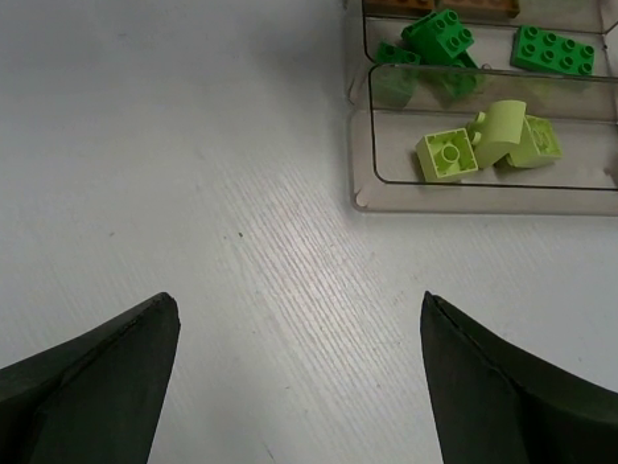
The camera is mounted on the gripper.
The spot at pixel (539, 9) to the spot at pixel (244, 171), how far, in inches? Roughly is fine.
10 inches
State how much farther from the camera the spot at pixel (539, 9) is than the spot at pixel (350, 399). In inches, please. Roughly is fine.
3 inches
What's the length of the vector from the spot at pixel (431, 164) to the spot at pixel (597, 309), in inches? Roughly is fine.
6 inches
Compute the depth of the spot at pixel (309, 291) in camera coordinates. In inches, please. Roughly is fine.
14 inches
Find the distance between the spot at pixel (309, 291) and the spot at pixel (584, 184). In inches, please. Roughly is fine.
9 inches
what is distance of the spot at pixel (584, 184) to the camera
In inches, please. Roughly is fine.
16 inches
